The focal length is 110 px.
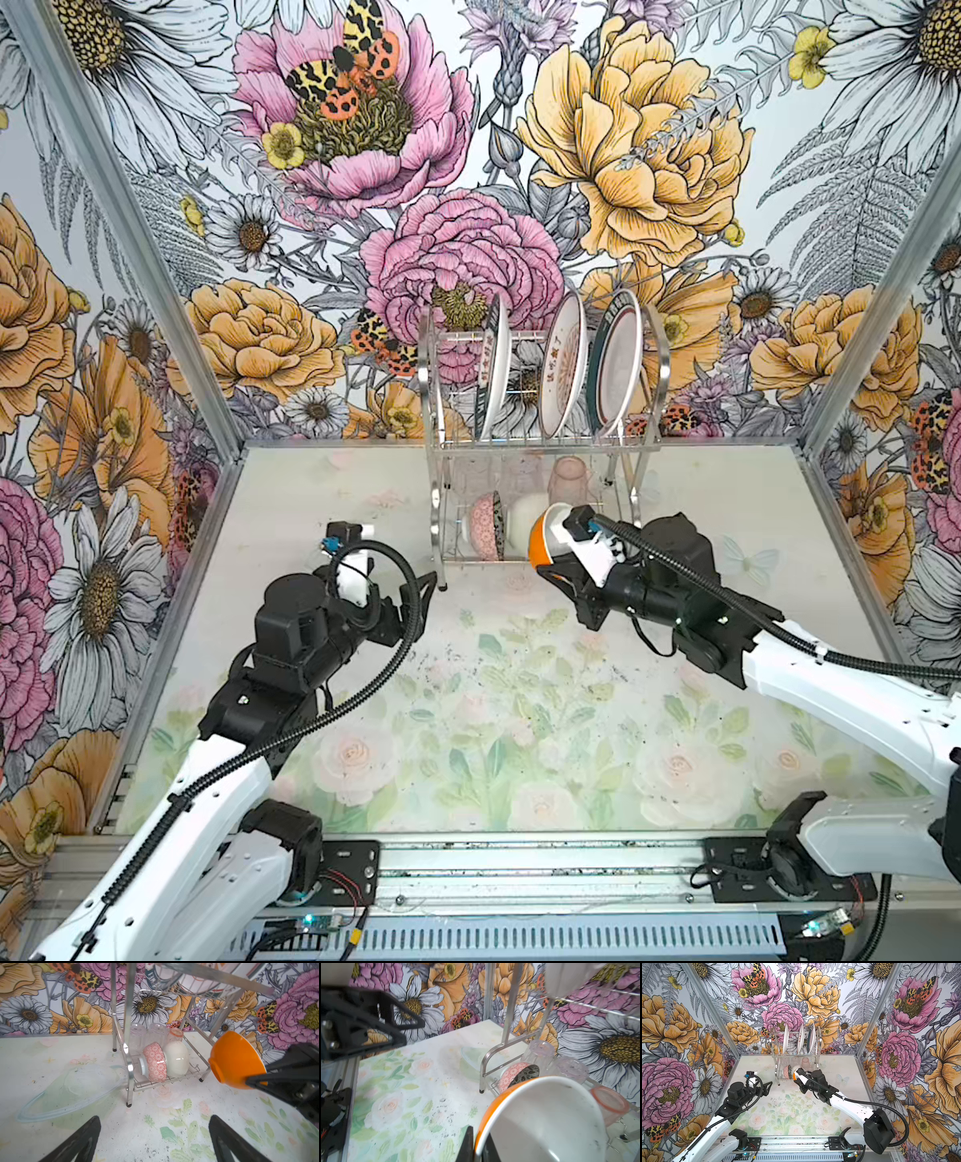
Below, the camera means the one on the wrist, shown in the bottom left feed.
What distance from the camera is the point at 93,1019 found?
496 mm

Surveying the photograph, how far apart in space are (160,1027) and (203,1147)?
0.362m

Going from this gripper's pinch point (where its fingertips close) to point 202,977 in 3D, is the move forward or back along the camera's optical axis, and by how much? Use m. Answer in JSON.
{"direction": "forward", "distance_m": 0.055}

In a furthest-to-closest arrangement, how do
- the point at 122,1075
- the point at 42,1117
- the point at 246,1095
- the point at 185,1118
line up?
the point at 246,1095 > the point at 122,1075 > the point at 185,1118 > the point at 42,1117

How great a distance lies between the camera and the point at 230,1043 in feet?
0.644

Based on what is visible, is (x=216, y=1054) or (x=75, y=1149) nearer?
(x=75, y=1149)

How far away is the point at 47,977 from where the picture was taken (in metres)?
0.357

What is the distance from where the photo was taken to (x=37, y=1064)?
0.346 metres

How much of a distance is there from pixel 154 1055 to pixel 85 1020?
39.2cm

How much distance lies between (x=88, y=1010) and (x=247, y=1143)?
22.53 inches

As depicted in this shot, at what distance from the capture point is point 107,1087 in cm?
35.2

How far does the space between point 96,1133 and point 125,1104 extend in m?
0.255

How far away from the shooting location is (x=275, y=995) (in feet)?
1.857

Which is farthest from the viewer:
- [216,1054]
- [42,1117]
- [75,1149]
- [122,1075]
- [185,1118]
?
[122,1075]

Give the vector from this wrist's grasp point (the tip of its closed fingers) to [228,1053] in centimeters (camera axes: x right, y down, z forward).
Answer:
(12.8, -5.9, 10.0)

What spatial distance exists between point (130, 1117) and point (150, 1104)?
0.070 meters

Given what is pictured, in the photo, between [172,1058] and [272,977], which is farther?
[272,977]

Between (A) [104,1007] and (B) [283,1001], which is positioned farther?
(B) [283,1001]

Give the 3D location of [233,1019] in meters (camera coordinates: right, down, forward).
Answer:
(0.528, -0.250, 0.753)

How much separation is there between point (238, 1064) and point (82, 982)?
0.525 m

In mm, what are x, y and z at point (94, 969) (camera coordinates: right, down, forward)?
(-214, -291, 391)

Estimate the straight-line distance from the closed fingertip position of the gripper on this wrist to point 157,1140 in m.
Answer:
0.245

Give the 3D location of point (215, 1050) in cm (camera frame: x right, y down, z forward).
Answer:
(11.8, -1.5, 21.9)

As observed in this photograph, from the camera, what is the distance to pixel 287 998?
1.749ft

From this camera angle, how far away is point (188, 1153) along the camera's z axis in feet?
0.944

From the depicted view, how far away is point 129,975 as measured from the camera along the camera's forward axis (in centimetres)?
17.6

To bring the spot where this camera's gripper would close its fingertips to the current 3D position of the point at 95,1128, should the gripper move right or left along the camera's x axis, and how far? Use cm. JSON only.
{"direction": "left", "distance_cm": 4.6}
